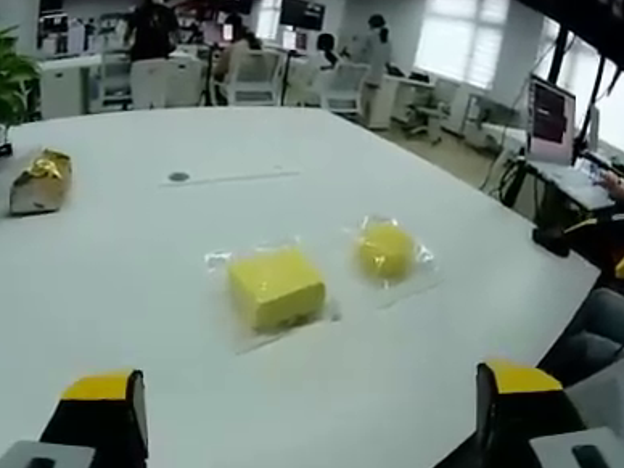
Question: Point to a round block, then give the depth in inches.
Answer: (385, 248), 17.3 in

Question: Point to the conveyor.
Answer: I don't see the conveyor anywhere in the frame.

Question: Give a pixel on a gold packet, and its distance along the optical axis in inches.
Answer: (39, 179), 16.1 in

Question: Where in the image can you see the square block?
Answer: (275, 285)

